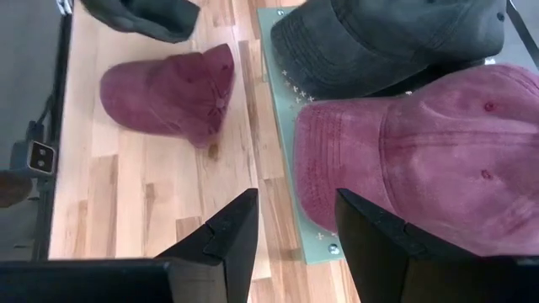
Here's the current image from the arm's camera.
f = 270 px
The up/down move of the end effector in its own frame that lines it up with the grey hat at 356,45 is 59 mm up.
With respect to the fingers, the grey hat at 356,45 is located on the right.
